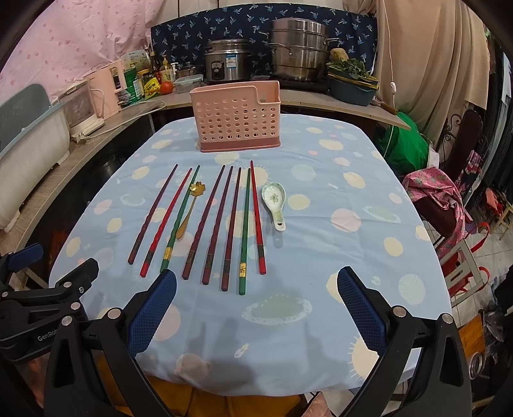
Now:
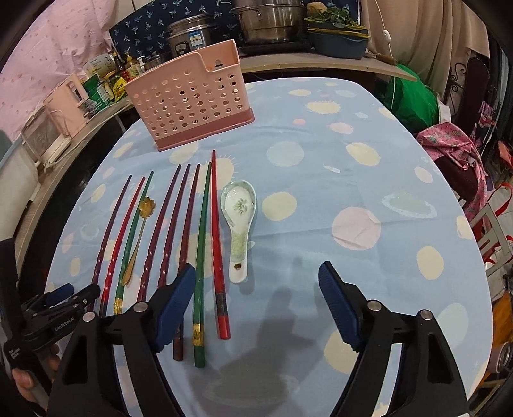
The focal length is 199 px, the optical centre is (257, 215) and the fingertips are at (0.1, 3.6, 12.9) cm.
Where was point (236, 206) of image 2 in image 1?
[271, 197]
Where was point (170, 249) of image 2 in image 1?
[220, 218]
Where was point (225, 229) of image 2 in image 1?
[263, 210]
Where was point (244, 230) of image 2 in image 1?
[278, 210]
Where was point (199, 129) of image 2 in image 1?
[239, 143]
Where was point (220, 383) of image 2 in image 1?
[256, 306]
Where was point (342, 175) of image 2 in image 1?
[339, 190]
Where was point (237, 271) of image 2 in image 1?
[280, 226]
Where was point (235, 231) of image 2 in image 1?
[272, 210]
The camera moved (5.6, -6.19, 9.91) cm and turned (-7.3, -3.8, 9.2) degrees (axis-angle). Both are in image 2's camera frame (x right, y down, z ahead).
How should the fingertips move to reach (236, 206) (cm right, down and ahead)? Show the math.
Match in image 1: (271, 197)
Lens distortion: small
Corrected for the turn = (271, 197) rotated by (7.3, 3.8, -9.2) degrees = (280, 168)
Parallax in x = 280 - 236 = 44 px
Pixels from centre = 280 - 257 = 23 px
Depth = (focal length · move right - pixels from centre · move ahead) / parallax = (199 · 5.6 - 23 · 9.91) / 44 = (1114.4 - 227.93) / 44 = 886.47 / 44 = 20.1 cm
Right of the camera = (x - centre x) · depth / focal length = (236 - 257) · 20.1 / 199 = -2.1 cm
Down from the camera = (y - centre y) · depth / focal length = (206 - 215) · 20.1 / 199 = -0.9 cm
Offset = (right, down, depth) - fingertips = (-2.1, -0.9, 20.1) - (0.1, 3.6, 12.9) = (-2.2, -4.5, 7.2) cm
Would closing now pinch that exact spot? no
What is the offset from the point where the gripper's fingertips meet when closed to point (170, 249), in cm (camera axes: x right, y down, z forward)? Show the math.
Match in image 1: (220, 218)
Lens distortion: too large to triangulate
Estimated depth ≈ 19.5 cm
Right of the camera ≈ -9.3 cm
Down from the camera ≈ 3.6 cm
Offset = (right, down, depth) - fingertips = (-9.3, 3.6, 19.5) - (0.1, 3.6, 12.9) = (-9.4, 0.0, 6.6) cm
Would closing now pinch that exact spot? no
